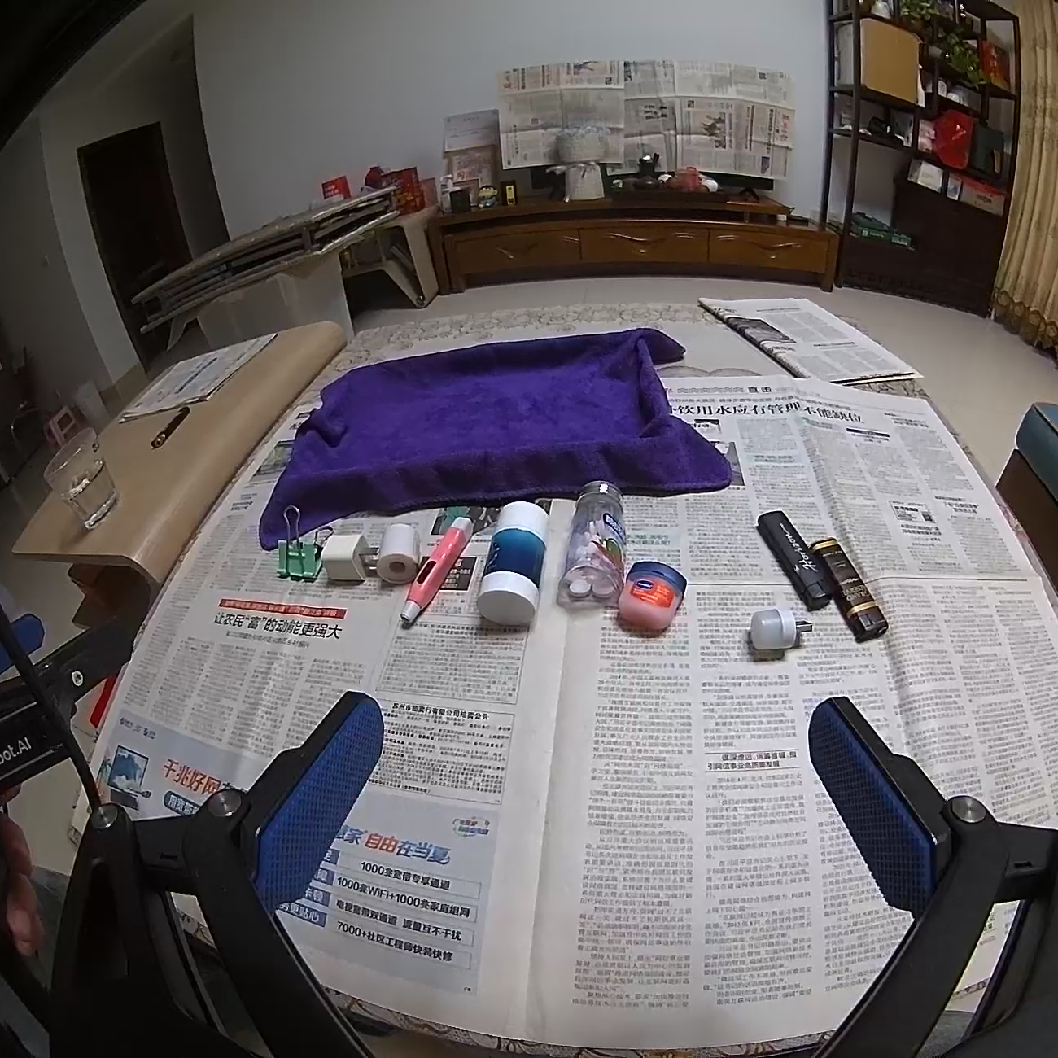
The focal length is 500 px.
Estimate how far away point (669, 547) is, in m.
0.341
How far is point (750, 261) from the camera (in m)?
1.891
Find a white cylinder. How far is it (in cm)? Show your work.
Location: (399, 548)
Edge pixels: (394, 584), (404, 522)
Size in the image = √((404 − 394)² + (584 − 522)²) = 63 px
Physical size ≈ 4.3 cm
Distance = focal length × physical size ÷ size in the image = 500 × 4.3 ÷ 63 = 34.1 cm
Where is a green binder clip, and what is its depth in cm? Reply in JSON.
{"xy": [299, 560], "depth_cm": 34.1}
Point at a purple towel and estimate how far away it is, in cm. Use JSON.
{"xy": [494, 424], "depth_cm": 44.6}
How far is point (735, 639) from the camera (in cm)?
28.8
